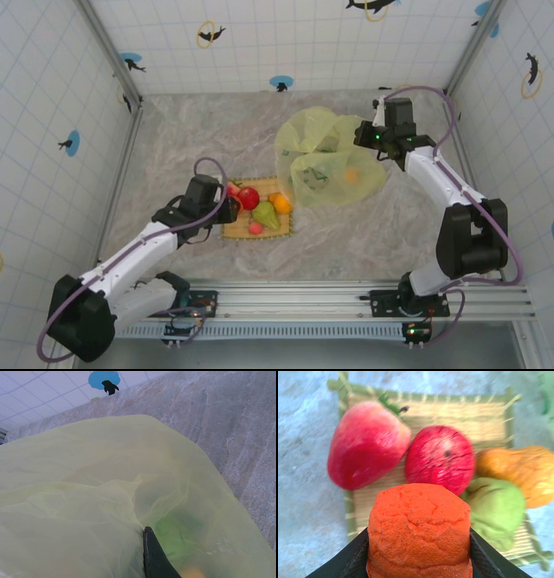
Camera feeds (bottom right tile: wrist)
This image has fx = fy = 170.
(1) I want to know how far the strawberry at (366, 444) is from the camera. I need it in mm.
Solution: Looks like 121 millimeters.
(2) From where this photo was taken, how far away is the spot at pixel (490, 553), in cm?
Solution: Maybe 6.2 centimeters.
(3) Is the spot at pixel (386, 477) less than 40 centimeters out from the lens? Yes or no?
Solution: Yes
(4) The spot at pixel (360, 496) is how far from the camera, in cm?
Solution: That's 16.2 centimeters.
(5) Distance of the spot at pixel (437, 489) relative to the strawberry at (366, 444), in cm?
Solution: I get 6.4 centimeters.
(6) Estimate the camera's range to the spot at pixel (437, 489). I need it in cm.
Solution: Looks like 8.8 centimeters.
